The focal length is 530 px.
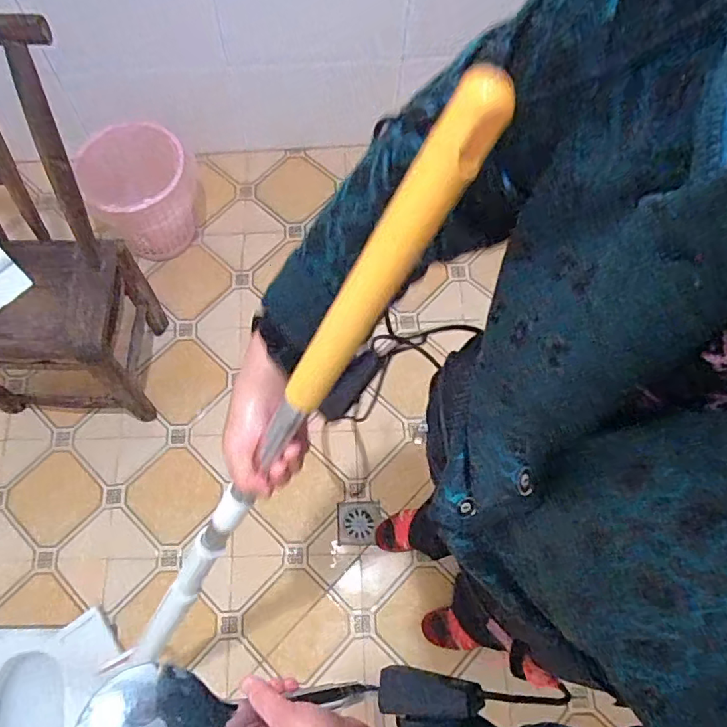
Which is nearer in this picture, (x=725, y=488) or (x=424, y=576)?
(x=725, y=488)

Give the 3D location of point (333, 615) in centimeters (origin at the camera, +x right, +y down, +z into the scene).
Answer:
(-6.8, 56.5, 113.0)

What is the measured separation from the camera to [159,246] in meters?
1.47

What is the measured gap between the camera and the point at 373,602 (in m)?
1.14

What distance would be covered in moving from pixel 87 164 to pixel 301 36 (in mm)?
649

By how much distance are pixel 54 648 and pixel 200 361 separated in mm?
757

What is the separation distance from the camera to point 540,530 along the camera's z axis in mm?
310

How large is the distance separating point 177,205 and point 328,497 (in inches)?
31.52

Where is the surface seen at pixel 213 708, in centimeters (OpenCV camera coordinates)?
(-12.3, 28.3, 39.8)

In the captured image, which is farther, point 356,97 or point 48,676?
point 356,97

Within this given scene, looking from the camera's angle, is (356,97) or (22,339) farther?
(356,97)

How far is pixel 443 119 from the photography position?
0.885ft

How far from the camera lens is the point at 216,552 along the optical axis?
0.54 m

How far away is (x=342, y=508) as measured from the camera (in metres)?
1.23

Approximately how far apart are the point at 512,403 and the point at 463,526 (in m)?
0.12

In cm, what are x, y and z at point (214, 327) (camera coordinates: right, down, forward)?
(-40.8, -9.1, 143.1)

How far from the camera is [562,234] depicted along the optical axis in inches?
10.45

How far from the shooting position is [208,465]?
49.82 inches

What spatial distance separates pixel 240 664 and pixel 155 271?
3.466 feet

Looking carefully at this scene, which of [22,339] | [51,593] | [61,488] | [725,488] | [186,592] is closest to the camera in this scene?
[725,488]

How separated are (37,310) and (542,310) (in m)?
1.10

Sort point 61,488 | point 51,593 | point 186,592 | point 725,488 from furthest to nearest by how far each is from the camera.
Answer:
point 61,488, point 51,593, point 186,592, point 725,488

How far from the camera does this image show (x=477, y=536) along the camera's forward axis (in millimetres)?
372
